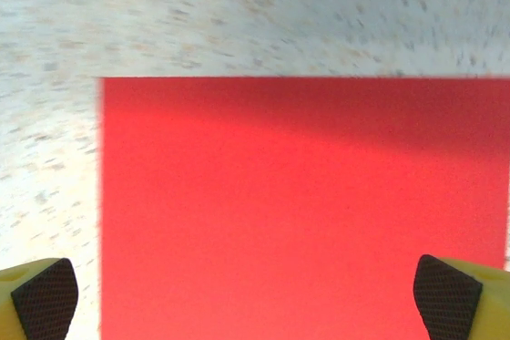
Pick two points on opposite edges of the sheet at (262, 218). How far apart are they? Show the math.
Physical span ~ 19.6 cm
Edges: (99, 218), (507, 218)
Span in pixels = 507 - 99 = 408 px
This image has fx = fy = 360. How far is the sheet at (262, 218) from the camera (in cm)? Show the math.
Depth = focal length * physical span / span in pixels = 360 * 19.6 / 408 = 17.3 cm
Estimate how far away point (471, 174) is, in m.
0.157
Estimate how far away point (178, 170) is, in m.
0.181
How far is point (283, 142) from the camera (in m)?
0.171
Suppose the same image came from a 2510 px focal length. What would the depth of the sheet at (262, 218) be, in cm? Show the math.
Depth = focal length * physical span / span in pixels = 2510 * 19.6 / 408 = 120.6 cm
